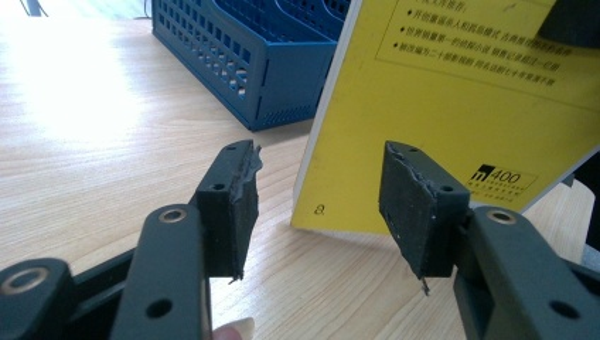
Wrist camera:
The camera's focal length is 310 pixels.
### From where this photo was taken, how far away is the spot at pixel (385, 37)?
I'd estimate 12.9 cm.

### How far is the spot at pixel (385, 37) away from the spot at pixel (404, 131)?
Looks like 5.0 cm.

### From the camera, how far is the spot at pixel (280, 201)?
Depth: 24.1 cm.

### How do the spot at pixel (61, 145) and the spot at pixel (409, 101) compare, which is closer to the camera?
The spot at pixel (409, 101).

